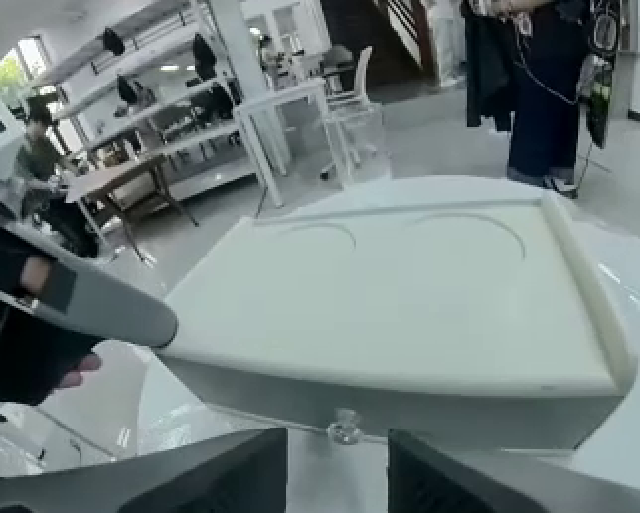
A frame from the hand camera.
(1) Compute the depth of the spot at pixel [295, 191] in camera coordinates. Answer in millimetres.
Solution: About 2393 millimetres.
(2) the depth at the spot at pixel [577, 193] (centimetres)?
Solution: About 135.3 centimetres.
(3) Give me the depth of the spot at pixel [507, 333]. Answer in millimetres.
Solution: About 111 millimetres.
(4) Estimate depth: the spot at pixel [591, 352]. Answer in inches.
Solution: About 3.5 inches.
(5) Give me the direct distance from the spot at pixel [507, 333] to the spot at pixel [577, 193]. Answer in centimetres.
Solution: About 188.2 centimetres.
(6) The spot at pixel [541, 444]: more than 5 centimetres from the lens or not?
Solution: Yes.
